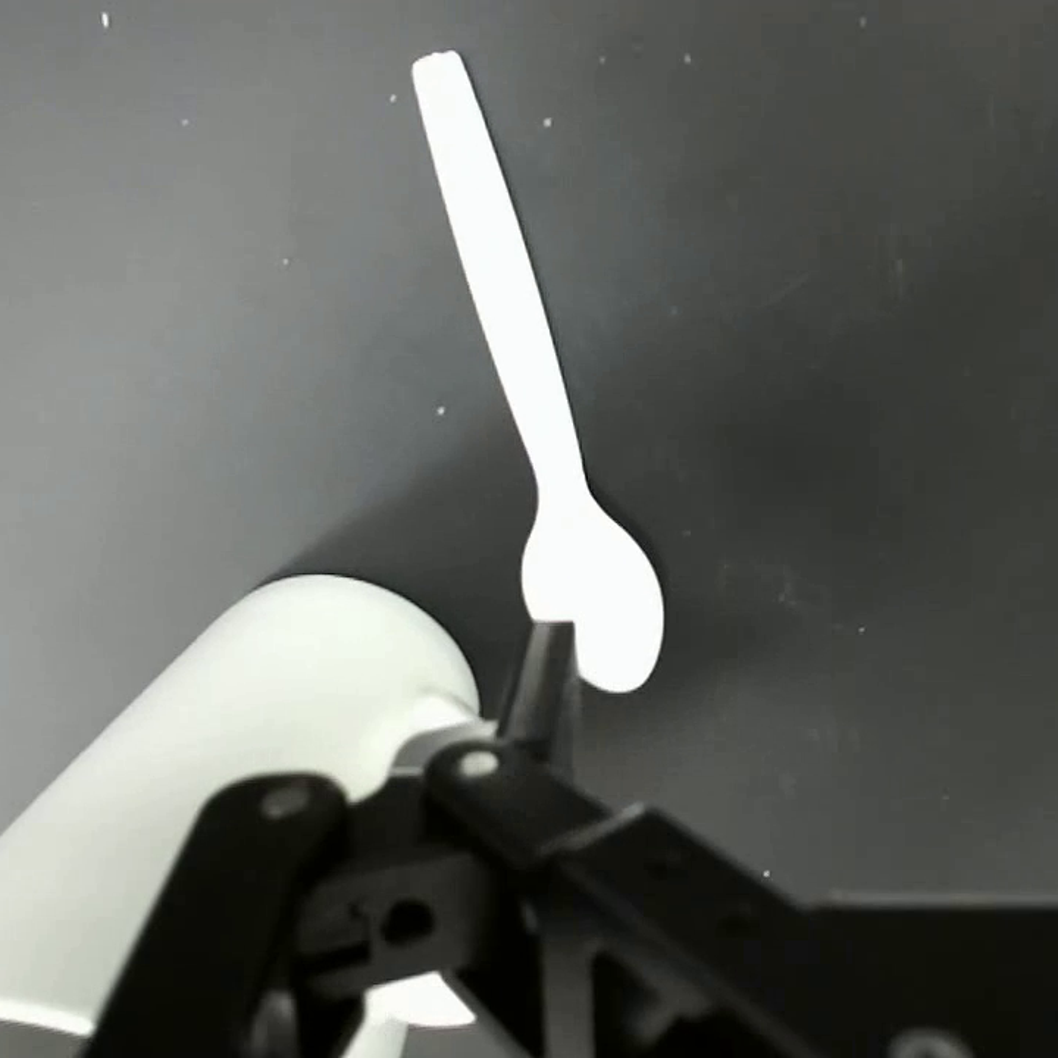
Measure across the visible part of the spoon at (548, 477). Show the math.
Physical span ~ 12.6 cm
Endpoints: (435, 171), (628, 691)
Span in the image = sqrt((628 - 435)**2 + (691 - 171)**2) = 555 px
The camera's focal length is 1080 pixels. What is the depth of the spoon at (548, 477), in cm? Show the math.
Distance = focal length * physical span / span in the image = 1080 * 12.6 / 555 = 24.5 cm
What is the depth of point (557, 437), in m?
0.238
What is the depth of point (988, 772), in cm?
27.3
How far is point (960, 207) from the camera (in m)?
0.211
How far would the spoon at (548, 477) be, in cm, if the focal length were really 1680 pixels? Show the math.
Distance = focal length * physical span / span in the image = 1680 * 12.6 / 555 = 38.1 cm
